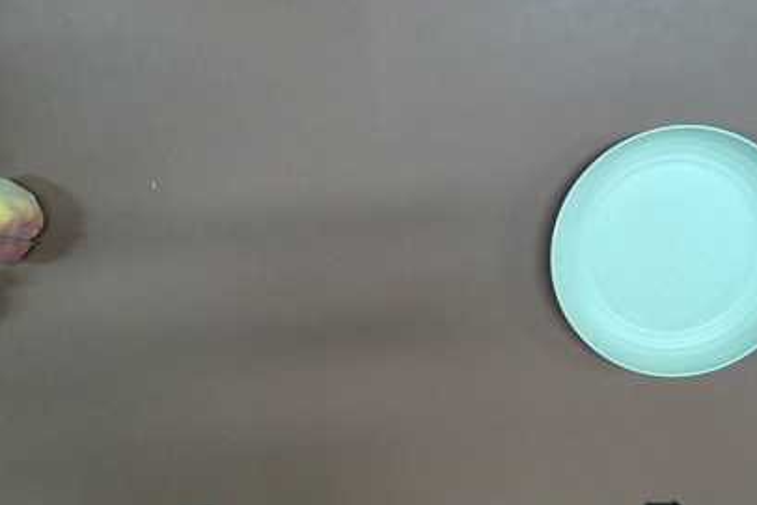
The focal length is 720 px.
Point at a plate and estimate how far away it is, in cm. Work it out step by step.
Position in the image: (681, 246)
Opposite edges: (680, 125), (680, 375)
Size in pixels = 375 - 125 = 250 px
Physical size ≈ 22.4 cm
Distance from the camera = focal length * physical size / size in pixels = 720 * 22.4 / 250 = 64.5 cm
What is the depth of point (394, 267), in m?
0.661
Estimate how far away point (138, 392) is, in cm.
69.9
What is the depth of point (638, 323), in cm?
65.8
